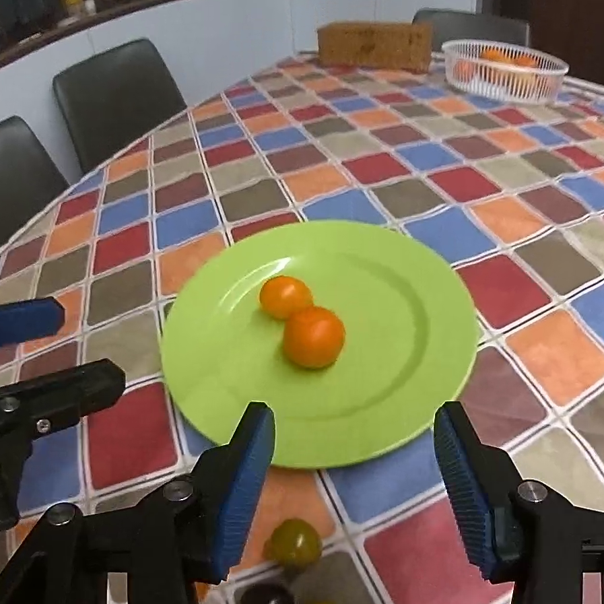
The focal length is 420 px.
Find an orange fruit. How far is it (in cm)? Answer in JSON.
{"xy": [312, 341], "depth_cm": 25.6}
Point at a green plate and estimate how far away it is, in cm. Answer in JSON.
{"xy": [406, 311], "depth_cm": 30.2}
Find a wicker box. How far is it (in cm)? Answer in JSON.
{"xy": [346, 44], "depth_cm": 80.8}
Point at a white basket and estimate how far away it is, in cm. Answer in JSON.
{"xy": [507, 83], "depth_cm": 66.9}
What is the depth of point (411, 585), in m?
0.17
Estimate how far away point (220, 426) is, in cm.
22.6
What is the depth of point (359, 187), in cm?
44.2
